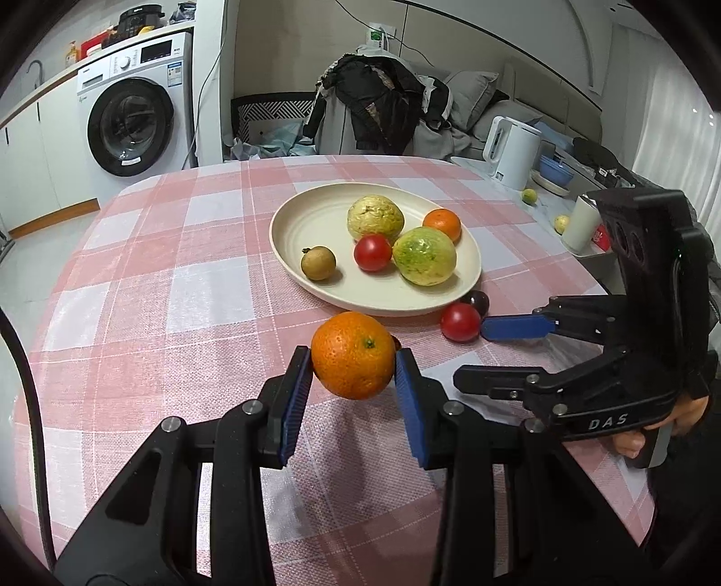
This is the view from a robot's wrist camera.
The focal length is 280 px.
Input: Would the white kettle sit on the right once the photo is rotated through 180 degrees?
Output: No
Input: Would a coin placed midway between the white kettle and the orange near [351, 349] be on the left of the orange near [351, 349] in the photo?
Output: No
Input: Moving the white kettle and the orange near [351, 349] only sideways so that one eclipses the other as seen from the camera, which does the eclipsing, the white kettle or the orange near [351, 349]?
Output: The orange
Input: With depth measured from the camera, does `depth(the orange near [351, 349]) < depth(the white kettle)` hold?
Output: Yes
